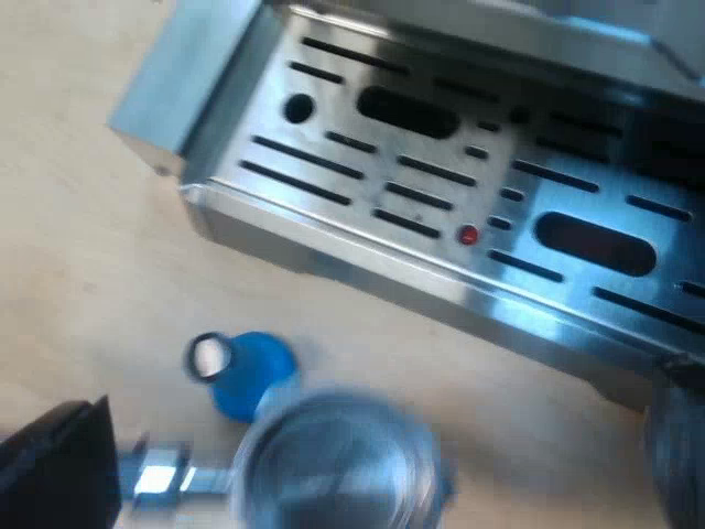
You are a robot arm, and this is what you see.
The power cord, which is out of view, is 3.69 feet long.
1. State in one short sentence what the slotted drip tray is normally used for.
It catches spilled coffee and water beneath the cups.
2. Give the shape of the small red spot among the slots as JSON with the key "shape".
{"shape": "round"}
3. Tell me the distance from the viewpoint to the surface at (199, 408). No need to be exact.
about 15 inches
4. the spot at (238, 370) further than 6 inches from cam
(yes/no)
yes
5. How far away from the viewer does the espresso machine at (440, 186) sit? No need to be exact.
about 13 inches
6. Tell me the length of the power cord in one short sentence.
The power cord is 3.69 feet long.
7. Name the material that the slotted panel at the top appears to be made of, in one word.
Metal
